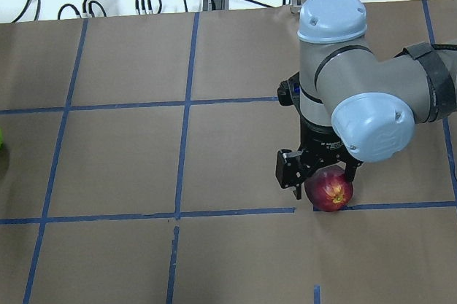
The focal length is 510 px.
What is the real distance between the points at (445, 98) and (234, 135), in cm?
50.7
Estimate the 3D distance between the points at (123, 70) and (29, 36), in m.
0.244
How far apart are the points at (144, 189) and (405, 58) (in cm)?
56.3
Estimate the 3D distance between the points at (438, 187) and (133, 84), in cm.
63.1
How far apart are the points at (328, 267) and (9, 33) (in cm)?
86.9
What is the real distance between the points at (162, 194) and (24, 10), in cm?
69.7
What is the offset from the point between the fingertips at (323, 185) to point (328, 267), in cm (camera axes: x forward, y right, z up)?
1.2, 1.0, -13.5
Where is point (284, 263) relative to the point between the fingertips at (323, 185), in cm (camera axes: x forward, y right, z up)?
1.8, -6.3, -12.8
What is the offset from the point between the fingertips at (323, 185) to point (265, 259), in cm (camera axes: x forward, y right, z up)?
3.0, -9.6, -12.2
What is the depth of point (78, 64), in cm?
104.5
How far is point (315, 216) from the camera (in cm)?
87.6
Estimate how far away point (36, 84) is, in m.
1.038
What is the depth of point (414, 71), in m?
0.521
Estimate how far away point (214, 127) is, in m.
0.968
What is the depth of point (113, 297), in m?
0.836
